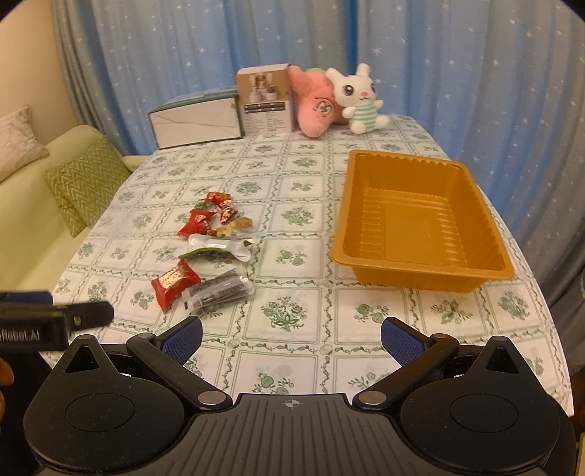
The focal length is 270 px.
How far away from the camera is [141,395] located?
5.2cm

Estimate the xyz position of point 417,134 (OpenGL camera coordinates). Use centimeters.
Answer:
(34.6, 32.6, -64.5)

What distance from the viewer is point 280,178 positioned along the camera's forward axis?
0.526 m

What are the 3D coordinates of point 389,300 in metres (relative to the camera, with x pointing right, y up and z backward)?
(0.118, -0.055, -0.311)

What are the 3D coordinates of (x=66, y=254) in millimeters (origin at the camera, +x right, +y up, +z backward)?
(-1056, -4, -970)

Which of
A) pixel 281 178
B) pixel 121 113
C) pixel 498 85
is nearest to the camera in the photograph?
pixel 281 178

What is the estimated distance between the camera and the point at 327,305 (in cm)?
31.6

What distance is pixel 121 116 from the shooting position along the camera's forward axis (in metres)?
1.187

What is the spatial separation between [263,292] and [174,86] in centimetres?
112.8

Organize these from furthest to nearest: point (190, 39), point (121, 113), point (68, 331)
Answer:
point (121, 113) > point (190, 39) > point (68, 331)

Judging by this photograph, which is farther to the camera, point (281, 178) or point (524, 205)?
point (524, 205)

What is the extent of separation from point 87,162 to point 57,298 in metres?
1.043

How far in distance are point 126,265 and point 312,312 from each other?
31.4 cm

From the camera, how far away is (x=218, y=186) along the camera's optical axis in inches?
20.95

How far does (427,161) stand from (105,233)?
0.633 metres

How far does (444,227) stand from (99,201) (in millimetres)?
1383

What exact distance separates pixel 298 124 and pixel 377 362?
609mm

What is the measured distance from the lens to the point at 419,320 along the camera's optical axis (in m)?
0.286

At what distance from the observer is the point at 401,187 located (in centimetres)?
45.8

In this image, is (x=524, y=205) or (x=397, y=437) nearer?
(x=397, y=437)

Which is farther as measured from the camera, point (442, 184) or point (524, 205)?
point (524, 205)

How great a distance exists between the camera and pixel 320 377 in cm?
25.6

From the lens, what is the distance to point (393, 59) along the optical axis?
0.647 m
